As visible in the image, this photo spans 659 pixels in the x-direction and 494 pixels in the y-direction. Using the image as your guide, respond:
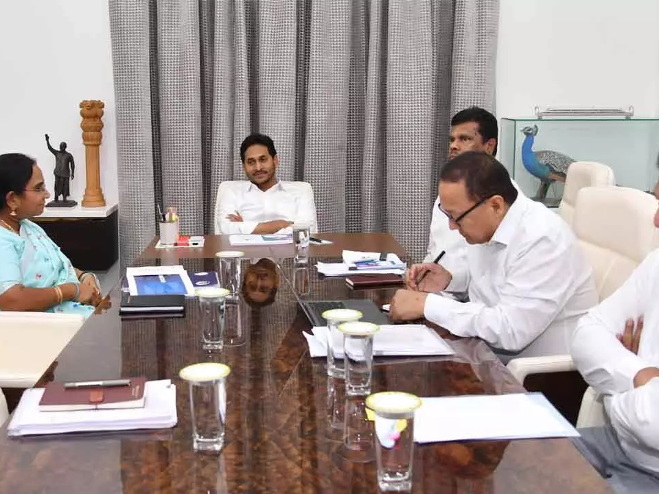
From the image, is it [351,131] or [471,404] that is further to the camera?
[351,131]

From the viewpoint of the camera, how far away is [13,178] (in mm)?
2684

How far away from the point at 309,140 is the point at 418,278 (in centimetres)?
187

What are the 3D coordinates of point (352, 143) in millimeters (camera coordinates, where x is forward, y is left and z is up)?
(4240, -122, 547)

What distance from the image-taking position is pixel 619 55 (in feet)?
13.7

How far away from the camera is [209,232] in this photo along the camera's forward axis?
4272mm

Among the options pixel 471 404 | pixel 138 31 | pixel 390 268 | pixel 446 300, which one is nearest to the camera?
pixel 471 404

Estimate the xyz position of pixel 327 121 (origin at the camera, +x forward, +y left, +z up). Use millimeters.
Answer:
(4053, 12, 637)

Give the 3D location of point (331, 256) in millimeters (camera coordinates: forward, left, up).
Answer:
(2835, -9, -33)

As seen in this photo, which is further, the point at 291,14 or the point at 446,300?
the point at 291,14

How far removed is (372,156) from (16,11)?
1899 mm

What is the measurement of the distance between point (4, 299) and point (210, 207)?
1.76 metres

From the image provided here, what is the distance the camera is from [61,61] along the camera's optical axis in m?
4.04

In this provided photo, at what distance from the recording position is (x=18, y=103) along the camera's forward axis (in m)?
4.05

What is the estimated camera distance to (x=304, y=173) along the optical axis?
13.6ft

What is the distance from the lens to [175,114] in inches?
157

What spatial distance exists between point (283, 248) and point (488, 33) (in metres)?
1.78

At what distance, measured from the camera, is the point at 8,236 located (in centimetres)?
264

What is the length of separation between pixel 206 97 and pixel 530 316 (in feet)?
8.31

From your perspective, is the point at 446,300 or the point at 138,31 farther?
the point at 138,31

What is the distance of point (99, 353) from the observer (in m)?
1.74

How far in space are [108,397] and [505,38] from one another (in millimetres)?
3340

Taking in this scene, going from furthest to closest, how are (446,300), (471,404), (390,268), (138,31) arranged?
(138,31), (390,268), (446,300), (471,404)
